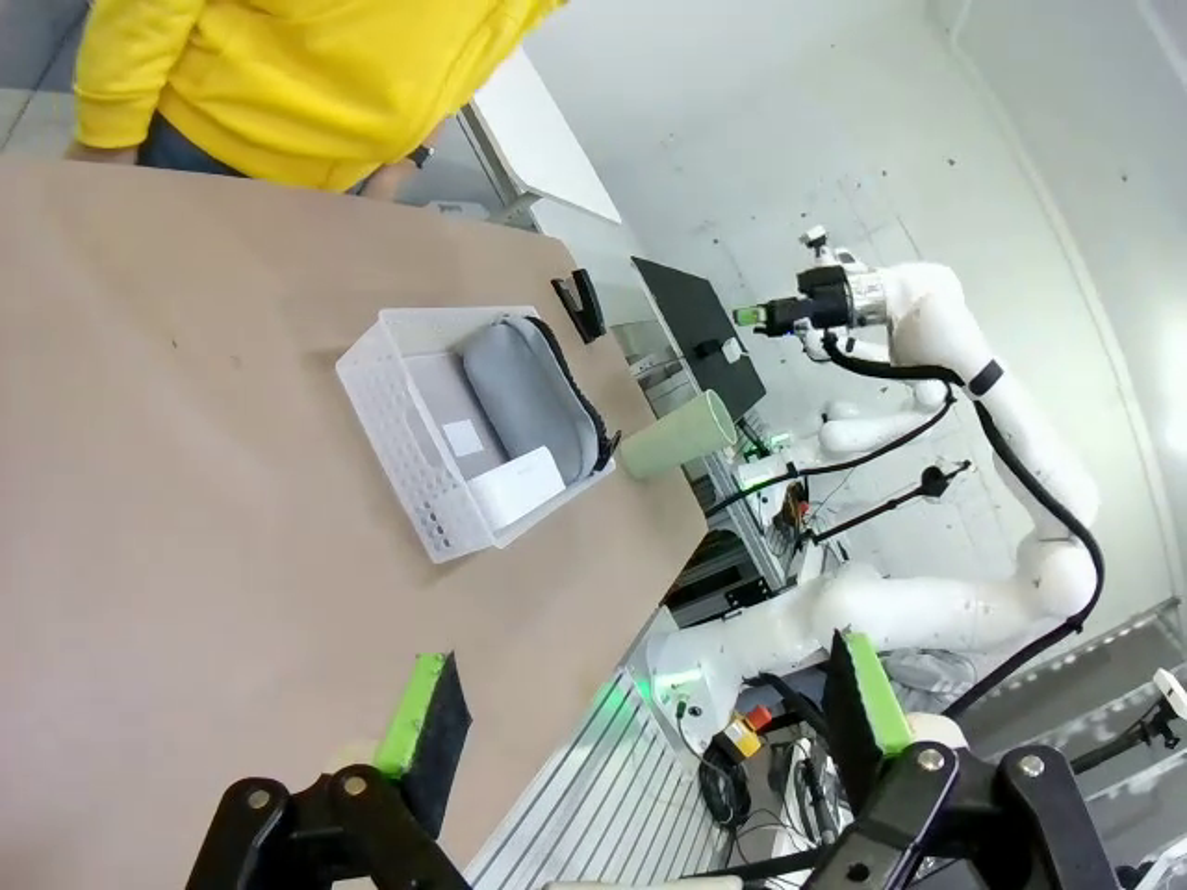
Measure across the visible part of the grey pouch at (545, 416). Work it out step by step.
True span ≈ 18.6 cm
Opposite edges: (487, 326), (583, 476)
Apparent span = √((583 − 487)² + (476 − 326)²) = 178 px
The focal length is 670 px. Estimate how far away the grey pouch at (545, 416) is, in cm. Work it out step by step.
Distance = focal length × true span ÷ apparent span = 670 × 18.6 ÷ 178 = 70.0 cm
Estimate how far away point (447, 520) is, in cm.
53.2
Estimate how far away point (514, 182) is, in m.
1.20
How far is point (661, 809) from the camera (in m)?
0.91
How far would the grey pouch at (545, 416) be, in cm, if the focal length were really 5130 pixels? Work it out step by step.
Distance = focal length × true span ÷ apparent span = 5130 × 18.6 ÷ 178 = 536.1 cm
